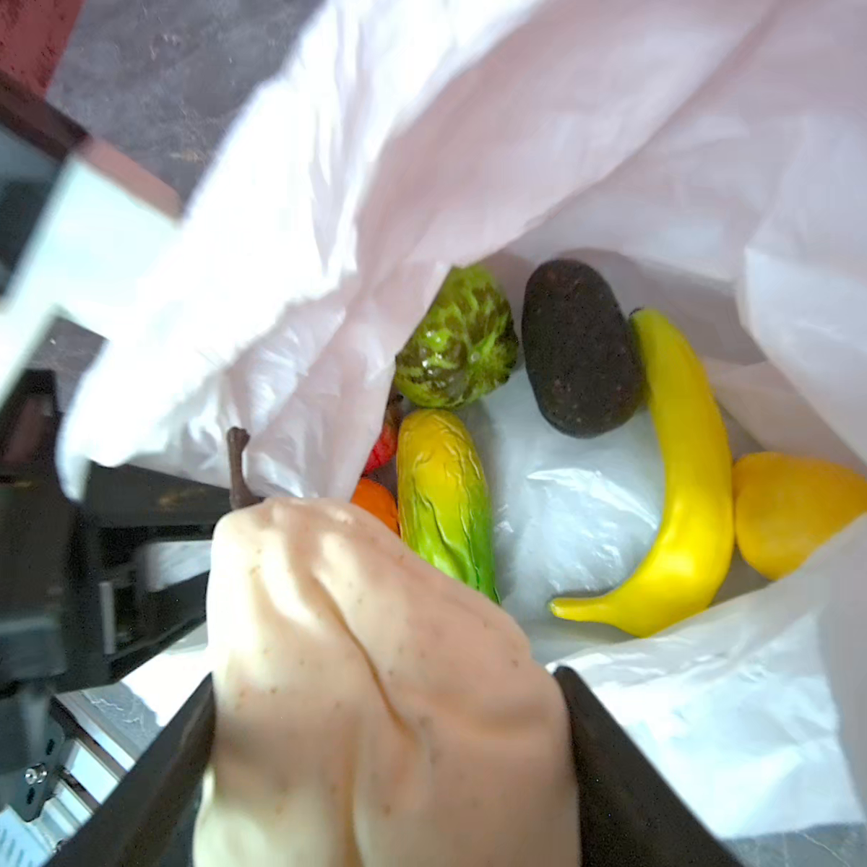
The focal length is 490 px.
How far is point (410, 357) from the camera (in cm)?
24.8
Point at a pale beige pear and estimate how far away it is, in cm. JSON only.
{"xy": [372, 594], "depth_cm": 8.3}
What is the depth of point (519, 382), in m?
0.29
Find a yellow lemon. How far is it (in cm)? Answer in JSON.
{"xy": [798, 510], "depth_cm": 20.3}
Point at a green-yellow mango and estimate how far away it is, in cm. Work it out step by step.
Position in the image: (445, 496)
Endpoints: (399, 511), (490, 503)
Size in the image = √((490 − 399)² + (511 − 503)²) = 91 px
Physical size ≈ 4.7 cm
Depth = focal length × physical size ÷ size in the image = 490 × 4.7 ÷ 91 = 25.3 cm
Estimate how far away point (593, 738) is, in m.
0.07
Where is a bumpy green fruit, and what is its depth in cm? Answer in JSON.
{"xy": [456, 338], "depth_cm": 24.6}
